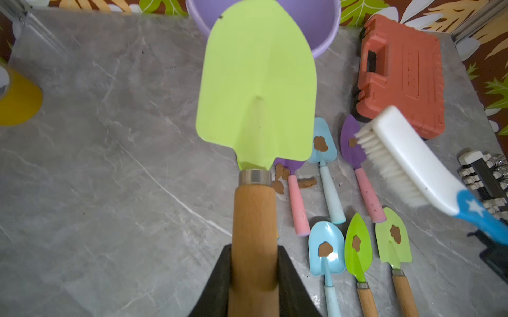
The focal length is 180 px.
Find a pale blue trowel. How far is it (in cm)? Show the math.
Position in the image: (325, 265)
Opposite edges: (310, 269), (345, 268)
Span in the image = √((345 − 310)² + (269 − 268)²) = 35 px
True span ≈ 6.7 cm
Distance = focal length × true span / span in the image = 180 × 6.7 / 35 = 34.5 cm
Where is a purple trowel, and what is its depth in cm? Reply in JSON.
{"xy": [353, 154], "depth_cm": 38.8}
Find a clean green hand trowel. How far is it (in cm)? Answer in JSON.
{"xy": [256, 106], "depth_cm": 9.8}
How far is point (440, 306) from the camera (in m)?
0.337
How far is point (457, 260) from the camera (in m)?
0.365
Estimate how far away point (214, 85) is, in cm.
9.1
